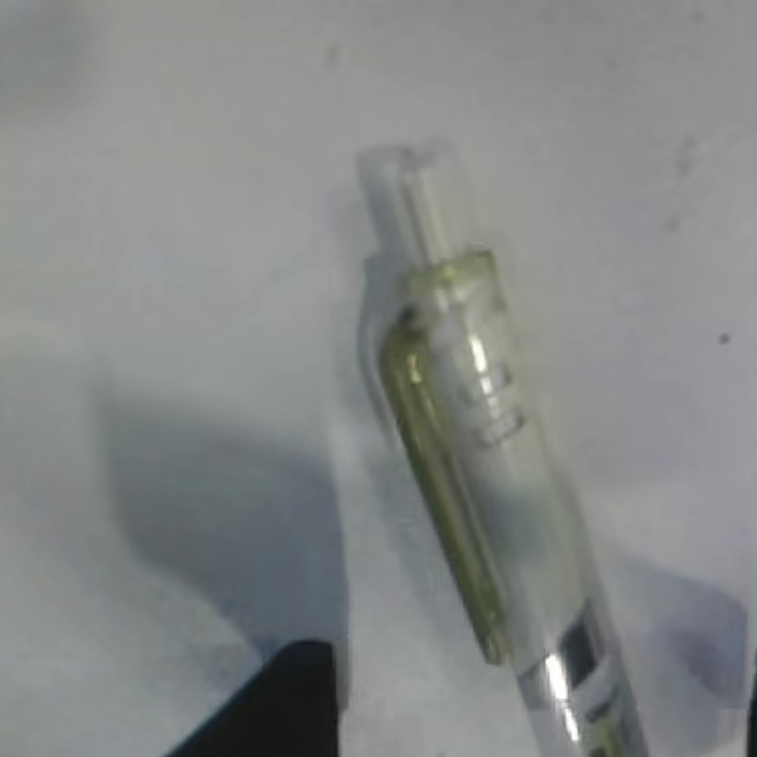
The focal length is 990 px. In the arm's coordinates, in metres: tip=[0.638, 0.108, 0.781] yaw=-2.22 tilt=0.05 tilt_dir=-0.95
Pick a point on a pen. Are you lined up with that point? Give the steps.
Pen: at (514, 584)
Spot straight below the gripper: (543, 711)
Gap right in the picture ≈ -0.003 m
Gap up in the picture ≈ 0.019 m
Picture right, in the arm's axes = (cos(yaw), sin(yaw)) = (cos(-2.22), sin(-2.22)) = (-0.605, -0.797)
Picture up, in the arm's axes = (-sin(yaw), cos(yaw)) = (0.797, -0.605)
Move = gap right * picture right + gap up * picture up = -0.003 * (-0.605, -0.797) + 0.019 * (0.797, -0.605) = (0.017, -0.009) m
Goal = tip + move = (0.638, 0.108) + (0.017, -0.009) = (0.655, 0.099) m
Length of the move = sqrt(0.017^2 + (-0.009)^2) = 0.019 m
Lined up (within 0.02 m)? 0.019 < 0.02, so yes
